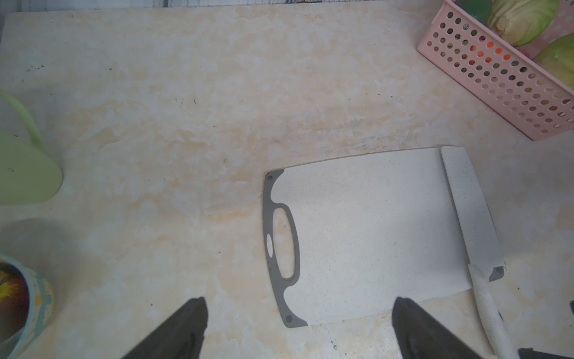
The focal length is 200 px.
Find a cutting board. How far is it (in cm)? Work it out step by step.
Position in the image: (369, 208)
Edges: (266, 252), (457, 218)
Span in pixels = √((457 − 266)² + (252 − 218)²) = 194 px
Physical span ≈ 28.7 cm
Distance from the camera = focal length × physical span / span in pixels = 200 × 28.7 / 194 = 29.6 cm
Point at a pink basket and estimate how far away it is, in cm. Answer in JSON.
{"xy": [521, 91], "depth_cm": 31.3}
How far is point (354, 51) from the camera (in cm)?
35.9
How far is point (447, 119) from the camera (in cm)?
34.4
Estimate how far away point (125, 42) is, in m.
0.32
